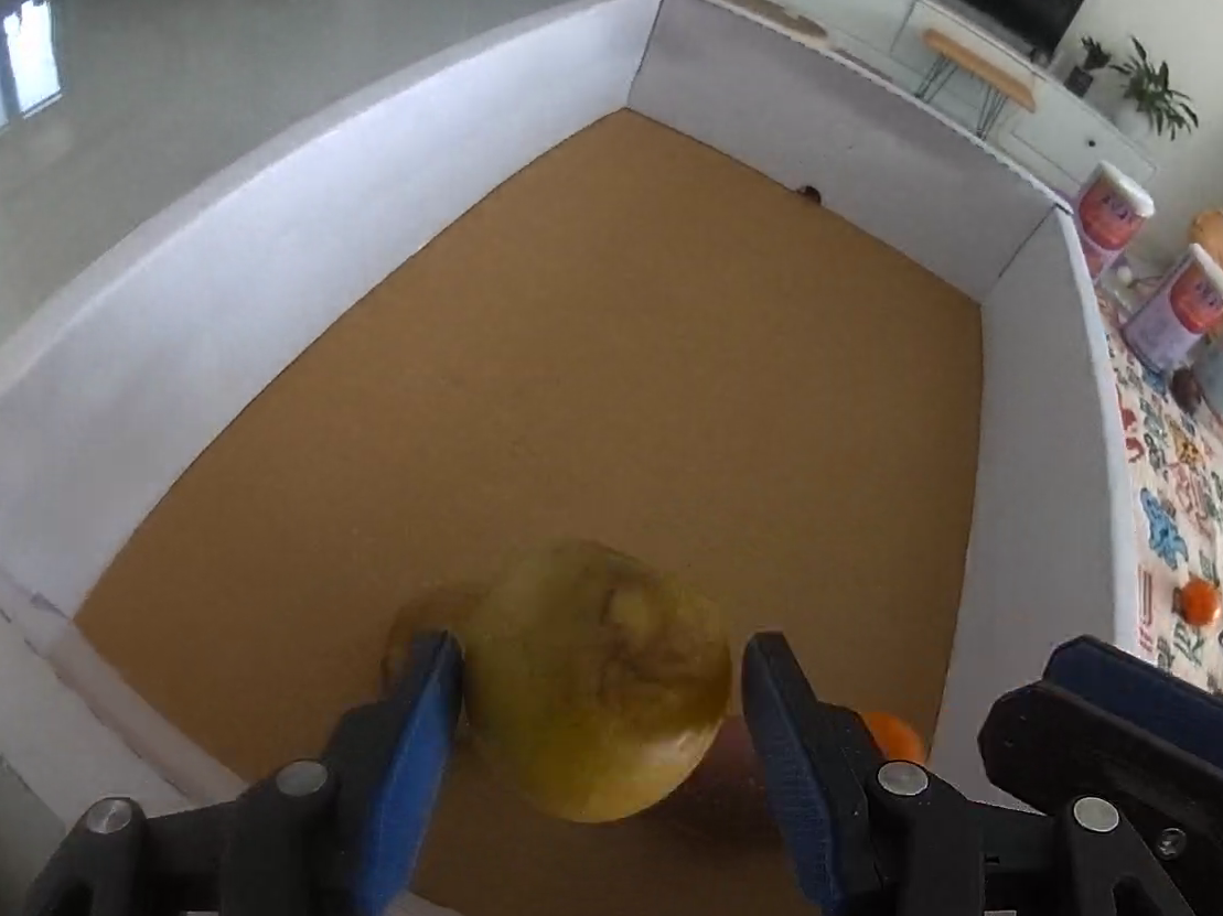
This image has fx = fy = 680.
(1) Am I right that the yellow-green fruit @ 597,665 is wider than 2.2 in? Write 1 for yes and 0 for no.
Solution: 0
